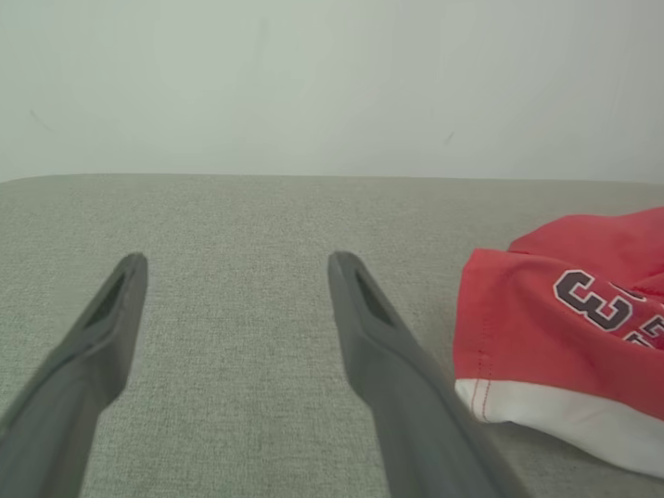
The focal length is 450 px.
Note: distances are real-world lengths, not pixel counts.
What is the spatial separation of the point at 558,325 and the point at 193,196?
1.037ft

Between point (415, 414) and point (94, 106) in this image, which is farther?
point (94, 106)

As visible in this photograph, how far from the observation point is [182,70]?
23.36 inches

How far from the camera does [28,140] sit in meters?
0.582

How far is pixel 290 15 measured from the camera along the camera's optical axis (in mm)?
592

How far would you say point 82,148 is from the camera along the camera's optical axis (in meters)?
0.607

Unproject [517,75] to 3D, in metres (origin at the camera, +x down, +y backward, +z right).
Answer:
(-0.241, -0.687, 0.251)

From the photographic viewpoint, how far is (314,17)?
0.600m

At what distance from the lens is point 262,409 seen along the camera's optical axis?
0.231 meters

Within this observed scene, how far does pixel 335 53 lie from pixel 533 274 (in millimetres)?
479

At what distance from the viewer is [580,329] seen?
0.235 meters

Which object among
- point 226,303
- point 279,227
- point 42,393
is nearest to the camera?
point 42,393

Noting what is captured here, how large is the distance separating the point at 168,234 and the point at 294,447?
21.0 centimetres

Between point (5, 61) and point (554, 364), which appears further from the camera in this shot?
point (5, 61)

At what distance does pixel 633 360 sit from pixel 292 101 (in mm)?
525

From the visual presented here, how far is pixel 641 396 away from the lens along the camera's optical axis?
231mm

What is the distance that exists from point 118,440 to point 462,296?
0.190 m

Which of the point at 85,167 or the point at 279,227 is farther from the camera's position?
the point at 85,167

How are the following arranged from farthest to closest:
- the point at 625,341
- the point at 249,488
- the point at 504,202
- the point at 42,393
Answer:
the point at 504,202 > the point at 625,341 > the point at 249,488 > the point at 42,393

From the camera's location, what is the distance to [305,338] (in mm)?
273

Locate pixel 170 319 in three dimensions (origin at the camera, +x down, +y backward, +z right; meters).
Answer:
(0.045, -0.270, -0.101)

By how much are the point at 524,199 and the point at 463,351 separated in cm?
29.1

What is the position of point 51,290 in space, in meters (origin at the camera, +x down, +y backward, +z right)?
(0.029, -0.280, -0.193)
